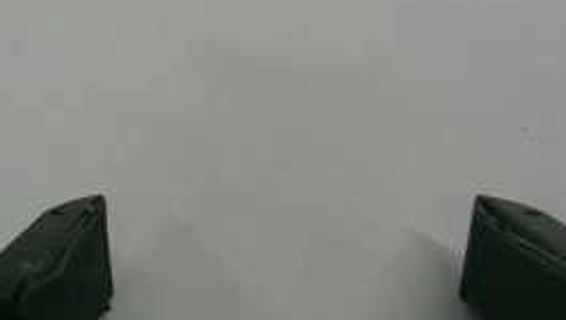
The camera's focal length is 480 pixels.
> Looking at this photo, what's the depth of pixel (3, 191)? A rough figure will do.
I'd estimate 11 centimetres.
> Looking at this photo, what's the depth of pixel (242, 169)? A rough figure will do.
I'd estimate 12 centimetres.
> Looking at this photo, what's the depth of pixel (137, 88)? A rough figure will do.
I'd estimate 13 centimetres.
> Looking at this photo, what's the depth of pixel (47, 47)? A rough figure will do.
I'd estimate 14 centimetres.
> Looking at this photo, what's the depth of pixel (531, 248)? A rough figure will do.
I'd estimate 7 centimetres.
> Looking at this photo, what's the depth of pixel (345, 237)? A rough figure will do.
I'd estimate 11 centimetres.
